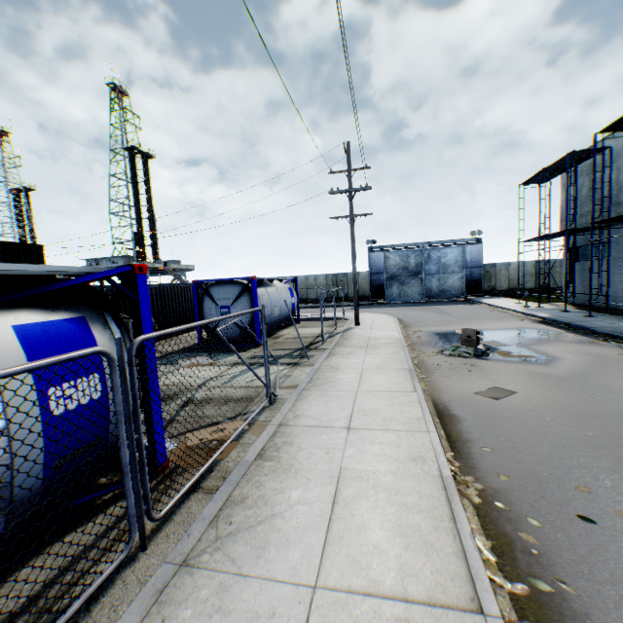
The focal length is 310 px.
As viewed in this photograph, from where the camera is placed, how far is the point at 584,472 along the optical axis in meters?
4.30

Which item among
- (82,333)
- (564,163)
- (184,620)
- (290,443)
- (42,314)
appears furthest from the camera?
(564,163)

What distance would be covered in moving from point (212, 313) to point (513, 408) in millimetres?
11379

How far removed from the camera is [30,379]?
296 cm

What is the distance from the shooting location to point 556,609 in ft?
8.54

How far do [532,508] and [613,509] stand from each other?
883mm

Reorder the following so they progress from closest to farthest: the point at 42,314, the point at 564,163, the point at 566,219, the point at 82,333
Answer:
the point at 42,314 < the point at 82,333 < the point at 566,219 < the point at 564,163

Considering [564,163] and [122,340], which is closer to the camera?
[122,340]

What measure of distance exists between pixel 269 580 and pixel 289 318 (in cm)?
1624

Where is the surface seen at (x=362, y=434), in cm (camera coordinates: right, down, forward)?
(87, 210, 531)

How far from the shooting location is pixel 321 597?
103 inches

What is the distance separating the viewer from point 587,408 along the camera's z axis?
6223mm

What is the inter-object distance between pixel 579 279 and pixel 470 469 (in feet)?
77.3

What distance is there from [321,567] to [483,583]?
4.57 ft

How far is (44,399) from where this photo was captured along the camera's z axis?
304cm

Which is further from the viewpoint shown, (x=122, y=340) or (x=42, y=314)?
(x=42, y=314)

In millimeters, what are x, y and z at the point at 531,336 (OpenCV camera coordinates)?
(9249, 1046, 13125)

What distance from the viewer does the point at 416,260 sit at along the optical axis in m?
33.7

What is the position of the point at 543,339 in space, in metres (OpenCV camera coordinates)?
(9.28, 1.11, 12.45)

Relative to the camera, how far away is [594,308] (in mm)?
19031

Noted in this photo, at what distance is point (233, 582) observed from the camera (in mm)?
2799

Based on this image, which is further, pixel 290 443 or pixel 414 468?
pixel 290 443

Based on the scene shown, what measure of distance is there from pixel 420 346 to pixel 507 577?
10.0 metres
